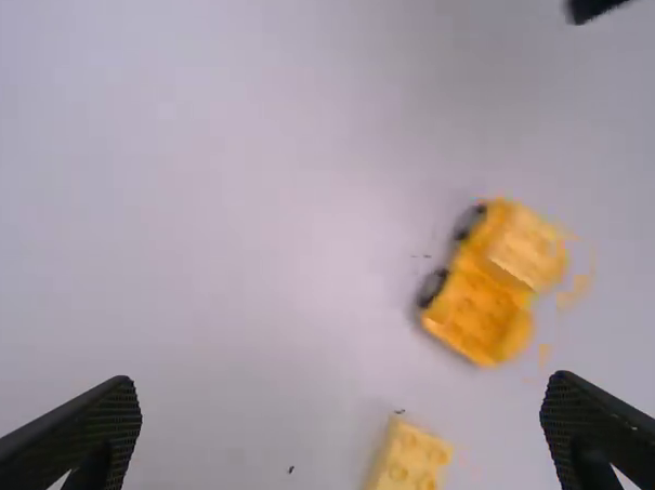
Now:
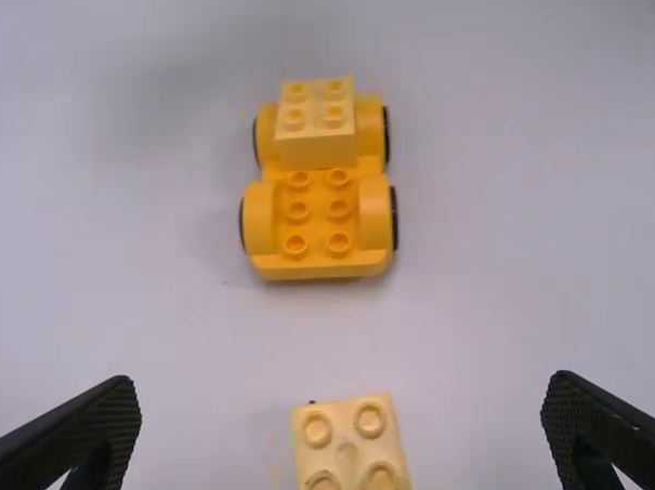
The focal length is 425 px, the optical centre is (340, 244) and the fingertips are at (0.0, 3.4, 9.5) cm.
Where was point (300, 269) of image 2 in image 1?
[445, 341]
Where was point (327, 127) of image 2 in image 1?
[522, 273]
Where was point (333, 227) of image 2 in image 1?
[478, 329]
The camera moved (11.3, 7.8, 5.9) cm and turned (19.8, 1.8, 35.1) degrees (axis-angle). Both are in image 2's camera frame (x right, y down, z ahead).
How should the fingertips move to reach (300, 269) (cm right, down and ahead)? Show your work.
Match in image 1: (445, 341)
Lens distortion: small
With the camera's turn undone = (445, 341) rotated by (-19.8, -1.8, -35.1) degrees = (530, 415)
Shift in x = 530 - 300 = 230 px
Pixels from centre = 530 - 340 = 190 px
Depth = (focal length · move right - pixels from centre · move ahead) / shift = (425 · 11.3 - 190 · 5.9) / 230 = (4802.5 - 1121) / 230 = 3681.5 / 230 = 16.0 cm
Right of the camera = (x - centre x) · depth / focal length = (300 - 340) · 16.0 / 425 = -1.5 cm
Down from the camera = (y - centre y) · depth / focal length = (269 - 244) · 16.0 / 425 = 0.9 cm
From the fingertips = (right, down, depth) - fingertips = (-1.5, 0.9, 16.0) - (0.0, 3.4, 9.5) = (-1.5, -2.5, 6.5) cm
Between the fingers? no
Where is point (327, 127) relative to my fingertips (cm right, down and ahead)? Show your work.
Match in image 1: (522, 273)
Lens distortion: small
With the camera's turn undone = (522, 273) rotated by (-19.8, -1.8, -35.1) degrees = (541, 305)
Shift in x = 541 - 327 = 214 px
Pixels from centre = 541 - 340 = 201 px
Depth = (focal length · move right - pixels from centre · move ahead) / shift = (425 · 11.3 - 201 · 5.9) / 214 = (4802.5 - 1185.9) / 214 = 3616.6 / 214 = 16.9 cm
Right of the camera = (x - centre x) · depth / focal length = (327 - 340) · 16.9 / 425 = -0.5 cm
Down from the camera = (y - centre y) · depth / focal length = (127 - 244) · 16.9 / 425 = -4.7 cm
From the fingertips = (right, down, depth) - fingertips = (-0.5, -4.7, 16.9) - (0.0, 3.4, 9.5) = (-0.5, -8.1, 7.4) cm
Between the fingers? no
